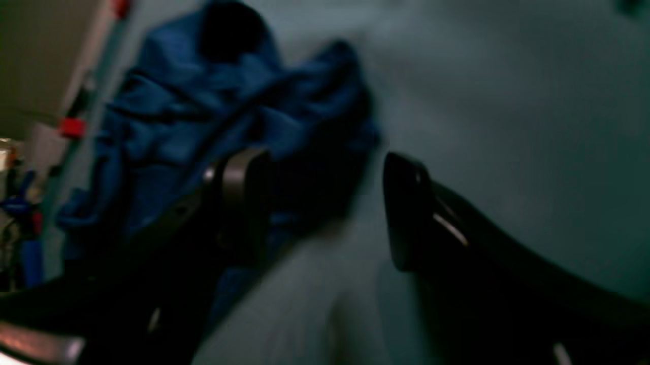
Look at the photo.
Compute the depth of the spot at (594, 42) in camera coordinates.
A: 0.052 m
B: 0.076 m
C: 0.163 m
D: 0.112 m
D
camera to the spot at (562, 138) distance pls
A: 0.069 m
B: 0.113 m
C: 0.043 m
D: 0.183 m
B
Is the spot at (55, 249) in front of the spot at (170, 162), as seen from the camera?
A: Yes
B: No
B
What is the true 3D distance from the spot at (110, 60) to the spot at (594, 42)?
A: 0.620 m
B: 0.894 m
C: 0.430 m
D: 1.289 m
A
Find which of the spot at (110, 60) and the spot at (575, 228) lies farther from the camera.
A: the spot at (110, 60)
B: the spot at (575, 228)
A
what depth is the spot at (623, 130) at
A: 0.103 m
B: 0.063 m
A
